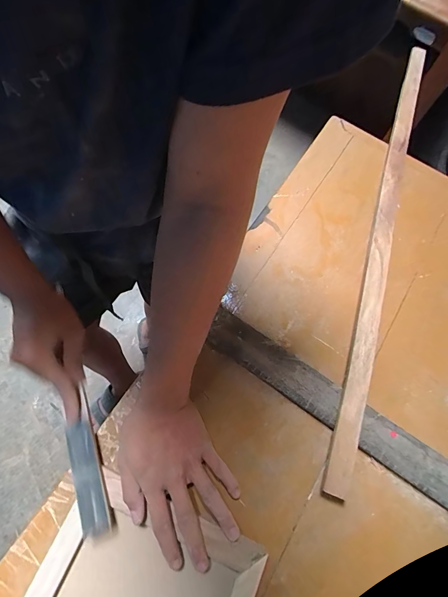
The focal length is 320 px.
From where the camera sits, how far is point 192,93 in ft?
0.548

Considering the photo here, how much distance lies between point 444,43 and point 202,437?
3.649ft

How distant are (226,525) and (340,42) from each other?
1.364 feet

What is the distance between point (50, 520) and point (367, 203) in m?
0.605

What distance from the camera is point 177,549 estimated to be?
1.102ft

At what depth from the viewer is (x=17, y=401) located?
1.107 metres

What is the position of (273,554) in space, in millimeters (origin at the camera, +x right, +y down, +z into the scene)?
(54, 283, 354)

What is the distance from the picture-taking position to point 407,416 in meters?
0.416

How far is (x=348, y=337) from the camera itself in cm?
44.0

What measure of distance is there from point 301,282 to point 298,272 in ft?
0.054

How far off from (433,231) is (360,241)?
0.456 ft

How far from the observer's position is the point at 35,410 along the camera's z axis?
110.1cm

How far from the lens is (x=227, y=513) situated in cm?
34.7

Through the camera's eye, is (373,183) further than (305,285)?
Yes

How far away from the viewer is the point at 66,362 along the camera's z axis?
37.9 centimetres

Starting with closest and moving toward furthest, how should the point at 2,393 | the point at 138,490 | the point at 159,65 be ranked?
the point at 159,65, the point at 138,490, the point at 2,393

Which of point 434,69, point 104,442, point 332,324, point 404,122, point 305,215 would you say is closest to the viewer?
point 104,442

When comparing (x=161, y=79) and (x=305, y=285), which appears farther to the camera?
(x=305, y=285)

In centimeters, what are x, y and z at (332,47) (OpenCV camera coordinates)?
(5.3, -12.3, 15.8)

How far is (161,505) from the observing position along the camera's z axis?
1.108 feet

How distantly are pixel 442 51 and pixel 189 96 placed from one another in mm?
1045

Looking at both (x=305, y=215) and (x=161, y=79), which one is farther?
(x=305, y=215)

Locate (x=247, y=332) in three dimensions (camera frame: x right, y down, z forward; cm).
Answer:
(3.1, 4.4, 42.0)
